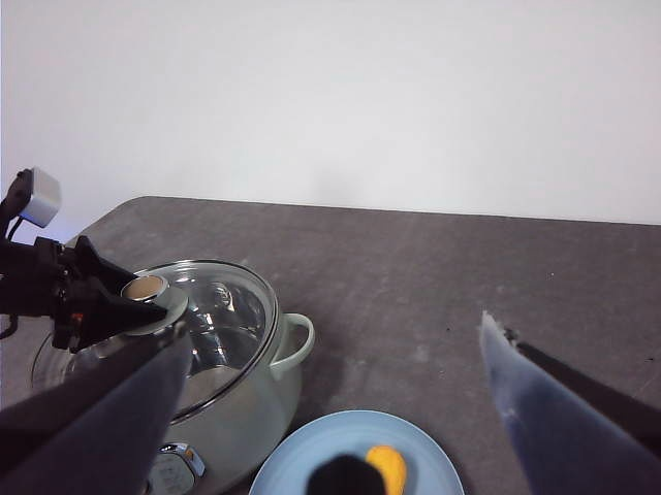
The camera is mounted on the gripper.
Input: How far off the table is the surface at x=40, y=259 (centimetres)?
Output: 25.4
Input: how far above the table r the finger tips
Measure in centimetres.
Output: 34.8
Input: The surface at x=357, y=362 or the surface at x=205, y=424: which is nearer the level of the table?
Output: surface at x=357, y=362
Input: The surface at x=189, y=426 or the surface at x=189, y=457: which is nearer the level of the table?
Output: surface at x=189, y=457
